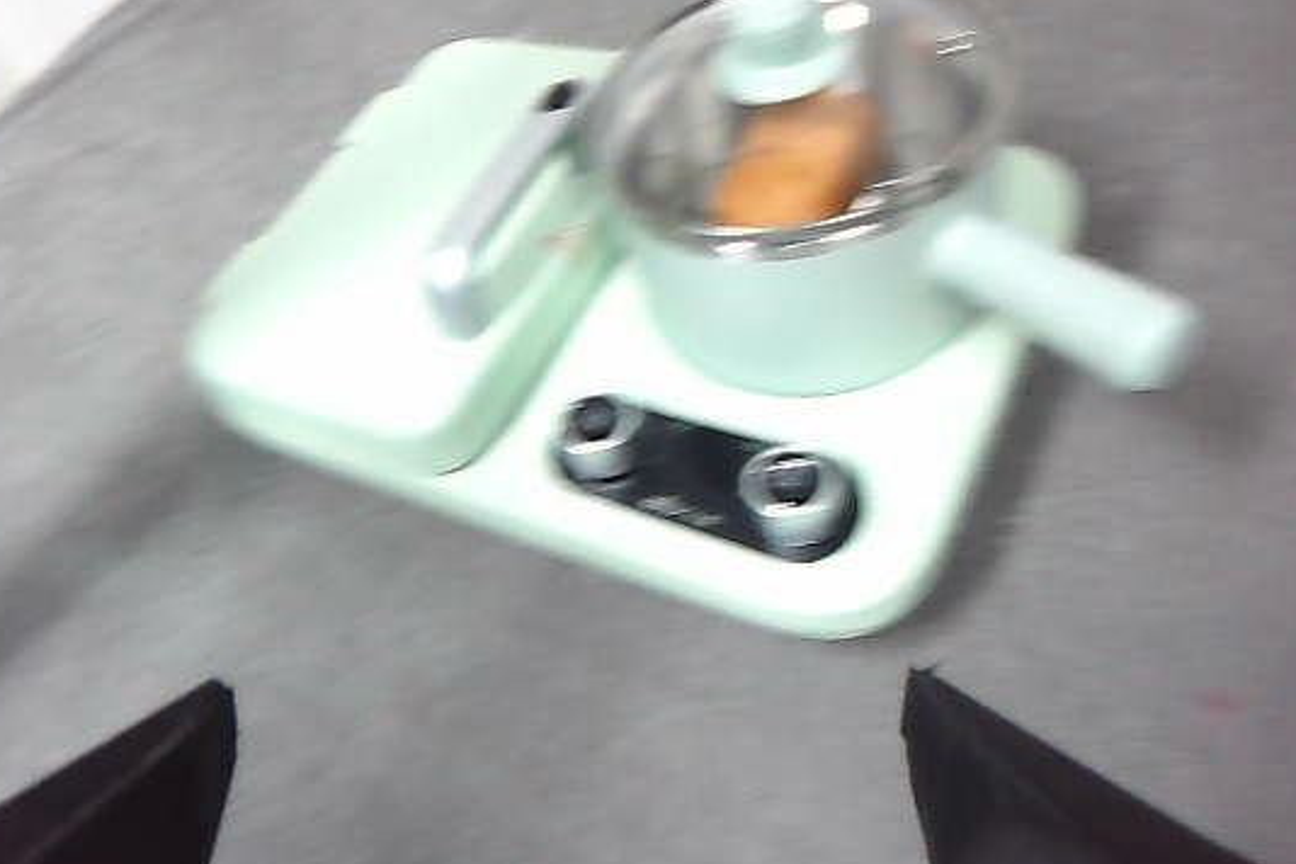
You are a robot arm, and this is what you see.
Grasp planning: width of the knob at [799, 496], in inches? Measured across, the knob at [799, 496] comes to 1.4 in.
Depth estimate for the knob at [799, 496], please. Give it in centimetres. The knob at [799, 496] lies at roughly 39.8 cm from the camera.
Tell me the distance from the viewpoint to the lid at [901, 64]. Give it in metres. The depth of the lid at [901, 64] is 0.411 m.
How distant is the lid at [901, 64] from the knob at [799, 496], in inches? The straight-line distance between the knob at [799, 496] and the lid at [901, 64] is 6.6 in.
